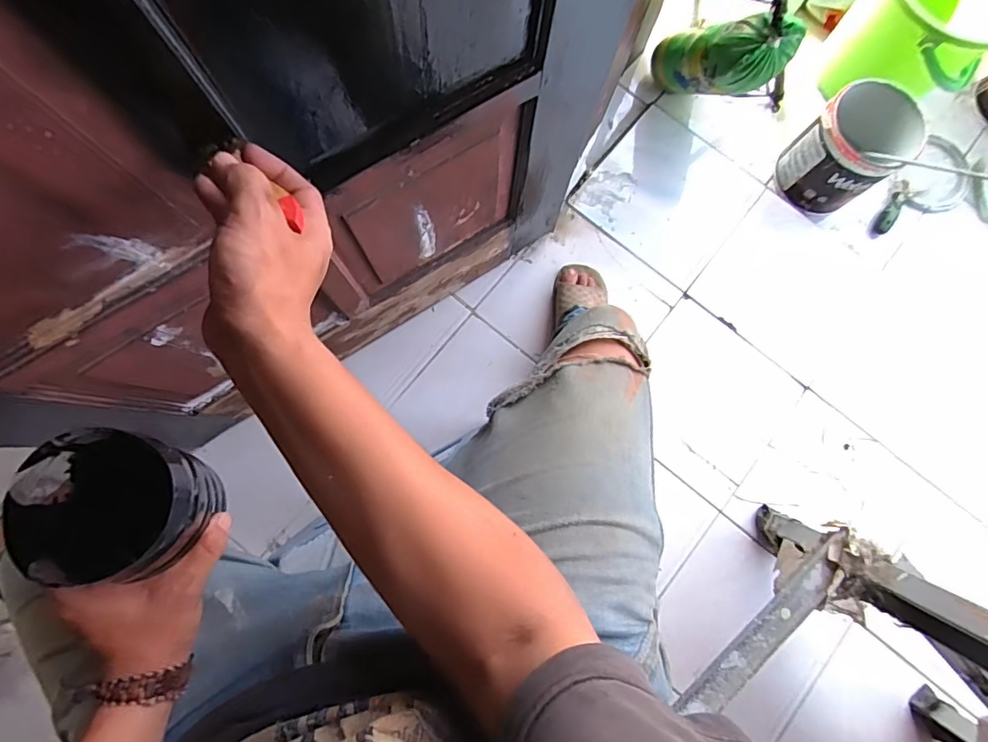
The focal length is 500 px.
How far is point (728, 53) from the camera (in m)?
0.905
